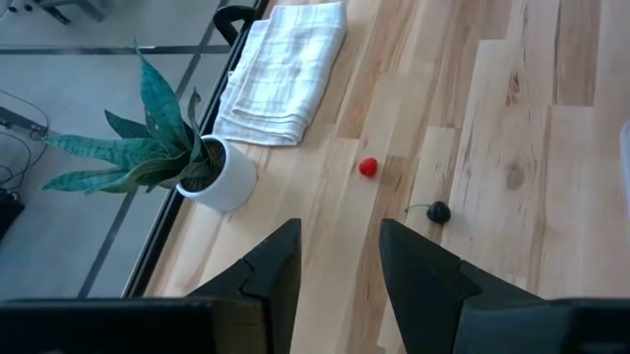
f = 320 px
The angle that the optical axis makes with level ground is 59 deg.
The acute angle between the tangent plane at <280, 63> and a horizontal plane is 4 deg.
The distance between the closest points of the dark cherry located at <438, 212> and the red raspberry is 8.5 centimeters.
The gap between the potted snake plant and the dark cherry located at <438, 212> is 24.5 centimeters.
